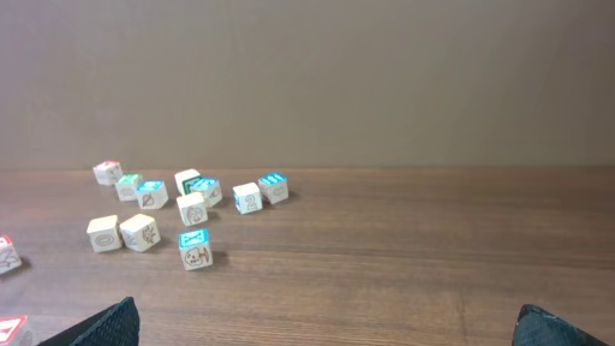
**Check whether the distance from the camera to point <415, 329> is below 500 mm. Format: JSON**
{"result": true}

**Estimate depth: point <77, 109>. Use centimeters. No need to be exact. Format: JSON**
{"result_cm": 68}

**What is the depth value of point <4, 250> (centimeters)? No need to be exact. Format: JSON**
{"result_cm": 45}

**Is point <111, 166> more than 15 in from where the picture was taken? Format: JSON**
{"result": true}

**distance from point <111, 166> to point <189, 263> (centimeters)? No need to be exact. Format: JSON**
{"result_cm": 31}

